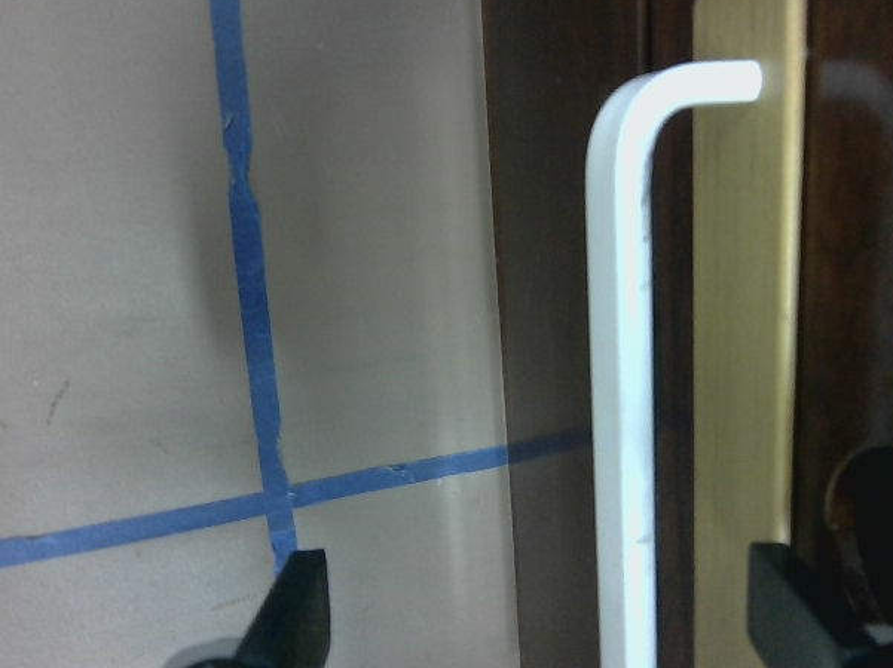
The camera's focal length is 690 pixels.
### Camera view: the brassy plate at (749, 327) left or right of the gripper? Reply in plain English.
Right, I think.

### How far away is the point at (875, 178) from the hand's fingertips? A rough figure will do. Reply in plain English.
The gap is 107 mm.

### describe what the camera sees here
A close view of a white bent bar in front of dark brown panels and a brass-coloured strip, with a pale, blue-taped surface on the left and dark gripper fingers at the bottom.

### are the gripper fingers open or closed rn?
They're open, with a wide gap between them.

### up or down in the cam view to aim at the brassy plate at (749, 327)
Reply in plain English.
Go up.

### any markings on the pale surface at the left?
Yes, strips of blue tape cross on it, and there are a few small dark scuffs.

